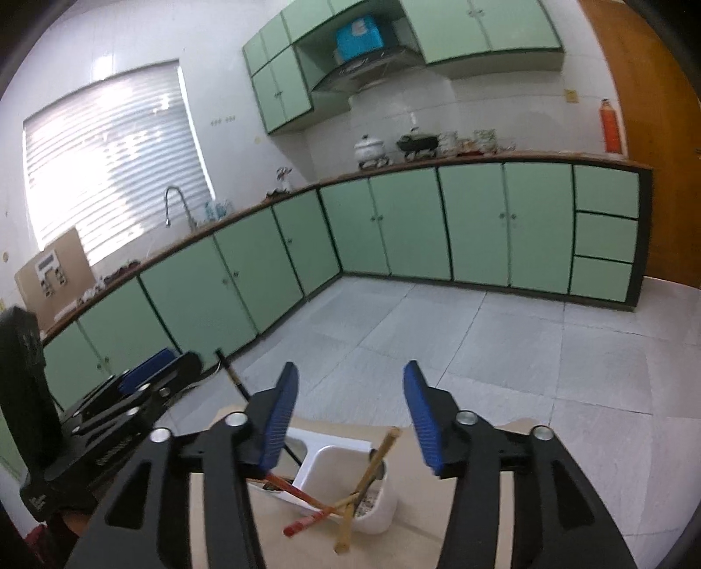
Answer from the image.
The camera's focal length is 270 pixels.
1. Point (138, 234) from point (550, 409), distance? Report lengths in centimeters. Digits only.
242
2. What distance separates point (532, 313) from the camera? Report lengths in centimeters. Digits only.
117
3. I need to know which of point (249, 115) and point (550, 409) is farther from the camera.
point (249, 115)
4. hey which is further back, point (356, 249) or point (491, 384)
point (356, 249)
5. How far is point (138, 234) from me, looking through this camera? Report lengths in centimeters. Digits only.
138
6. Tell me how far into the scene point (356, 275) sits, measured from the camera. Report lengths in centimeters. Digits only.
215
